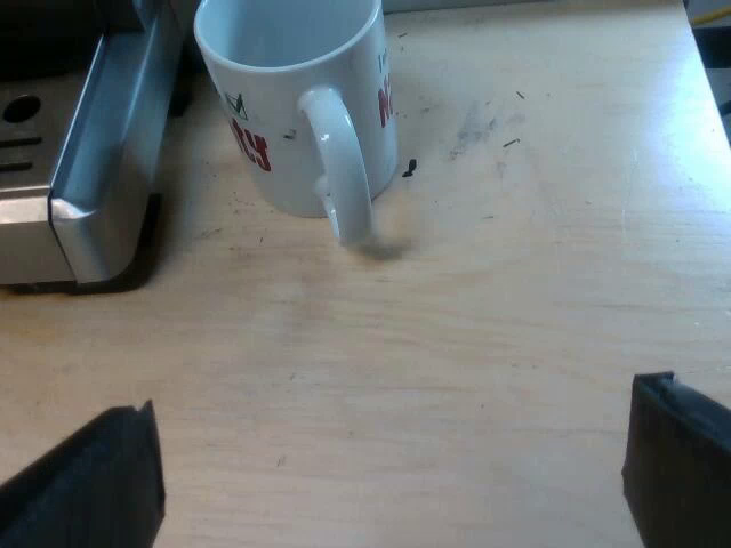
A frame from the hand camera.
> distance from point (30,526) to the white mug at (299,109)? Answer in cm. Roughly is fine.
25
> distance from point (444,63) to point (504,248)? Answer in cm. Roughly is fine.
14
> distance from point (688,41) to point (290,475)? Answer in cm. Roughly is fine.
33
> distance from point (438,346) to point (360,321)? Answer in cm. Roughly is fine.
4
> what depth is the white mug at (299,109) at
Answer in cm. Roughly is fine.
30
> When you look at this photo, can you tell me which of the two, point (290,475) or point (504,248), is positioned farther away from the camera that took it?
point (504,248)
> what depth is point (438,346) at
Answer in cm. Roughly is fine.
31
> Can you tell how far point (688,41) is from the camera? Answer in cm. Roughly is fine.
41
